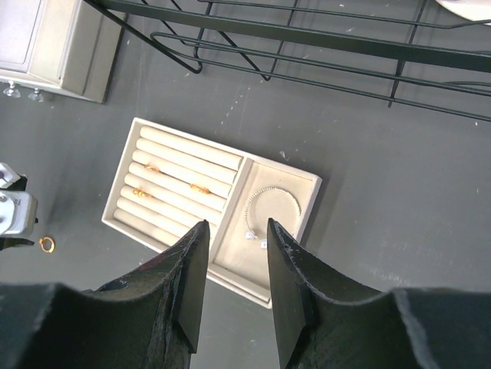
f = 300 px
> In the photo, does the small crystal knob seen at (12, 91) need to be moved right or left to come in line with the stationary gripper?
right
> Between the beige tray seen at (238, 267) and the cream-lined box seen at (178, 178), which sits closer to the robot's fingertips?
beige tray
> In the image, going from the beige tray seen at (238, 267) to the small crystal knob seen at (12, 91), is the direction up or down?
up
